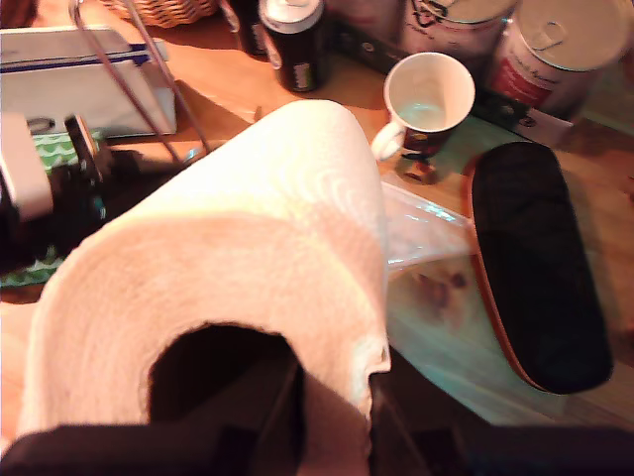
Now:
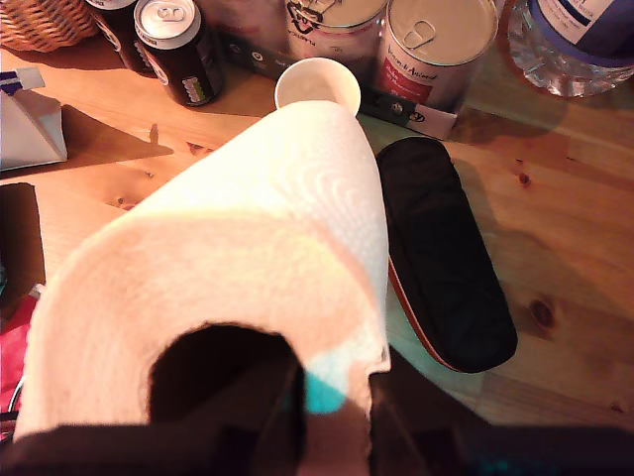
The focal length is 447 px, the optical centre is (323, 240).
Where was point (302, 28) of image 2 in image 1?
[423, 21]
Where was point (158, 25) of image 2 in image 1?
[282, 9]
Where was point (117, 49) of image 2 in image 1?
[234, 30]
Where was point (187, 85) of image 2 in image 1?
[298, 71]
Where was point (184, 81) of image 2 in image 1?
[296, 67]
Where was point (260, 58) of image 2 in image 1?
[370, 48]
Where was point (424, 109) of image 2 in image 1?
[537, 114]
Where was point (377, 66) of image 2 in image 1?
[493, 66]
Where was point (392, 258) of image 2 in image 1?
[485, 265]
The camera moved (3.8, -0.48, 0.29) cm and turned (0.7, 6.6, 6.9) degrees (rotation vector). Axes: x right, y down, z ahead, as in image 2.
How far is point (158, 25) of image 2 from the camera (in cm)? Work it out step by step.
Same point in image 1: (282, 9)
Lens distortion: small
Without the rotation = (282, 9) rotated by (-0.7, -6.6, -6.9) degrees = (202, 21)
Disparity in x = 202 - 158 = 44 px
Pixels from centre = 202 - 323 = -121 px
Depth = (focal length × move right - pixels from centre × move ahead) / disparity = (447 × 3.8 - (-121) × 0.29) / 44 = (1698.6 - (-35.09)) / 44 = 1733.69 / 44 = 39.4 cm
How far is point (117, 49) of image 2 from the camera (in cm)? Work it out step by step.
Same point in image 1: (234, 30)
Lens distortion: small
Without the rotation = (234, 30) rotated by (-0.7, -6.6, -6.9) degrees = (154, 45)
Disparity in x = 154 - 117 = 37 px
Pixels from centre = 154 - 323 = -169 px
Depth = (focal length × move right - pixels from centre × move ahead) / disparity = (447 × 3.8 - (-169) × 0.29) / 37 = (1698.6 - (-49.01)) / 37 = 1747.61 / 37 = 47.2 cm
